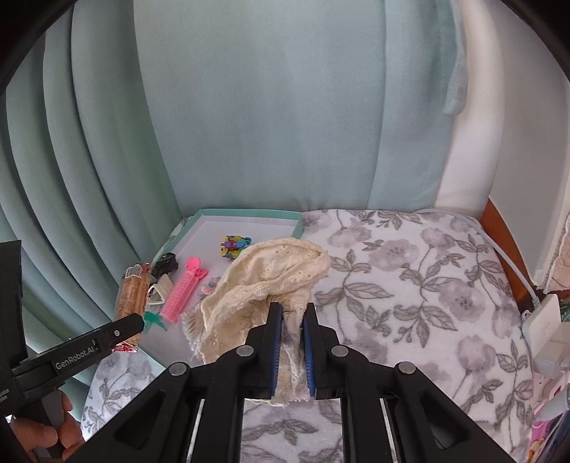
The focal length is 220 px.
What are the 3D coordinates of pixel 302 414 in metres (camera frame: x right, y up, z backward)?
(0.014, -0.161, -0.170)

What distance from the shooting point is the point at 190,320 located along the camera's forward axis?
0.246 meters

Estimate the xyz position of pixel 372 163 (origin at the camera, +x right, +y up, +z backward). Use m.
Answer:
(0.128, 0.134, -0.300)

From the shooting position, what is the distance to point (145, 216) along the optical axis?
0.352 meters

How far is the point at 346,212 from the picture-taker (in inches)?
14.59

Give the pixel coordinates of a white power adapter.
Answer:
[543,324]

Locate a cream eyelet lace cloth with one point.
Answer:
(263, 285)

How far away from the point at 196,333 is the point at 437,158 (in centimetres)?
41.9

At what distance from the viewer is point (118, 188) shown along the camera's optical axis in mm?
277

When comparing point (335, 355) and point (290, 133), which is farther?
point (290, 133)

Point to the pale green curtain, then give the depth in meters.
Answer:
[249,106], 0.265 meters

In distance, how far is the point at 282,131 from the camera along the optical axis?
29.1 centimetres

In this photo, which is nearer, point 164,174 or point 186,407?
point 186,407

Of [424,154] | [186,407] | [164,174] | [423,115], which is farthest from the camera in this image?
[164,174]

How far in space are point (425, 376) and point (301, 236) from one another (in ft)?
1.020

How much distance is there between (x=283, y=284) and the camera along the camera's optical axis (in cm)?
11.0

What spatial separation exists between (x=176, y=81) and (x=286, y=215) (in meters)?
0.298

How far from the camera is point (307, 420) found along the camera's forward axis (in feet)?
0.543

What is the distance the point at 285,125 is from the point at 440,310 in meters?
0.327

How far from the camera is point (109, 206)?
280 mm
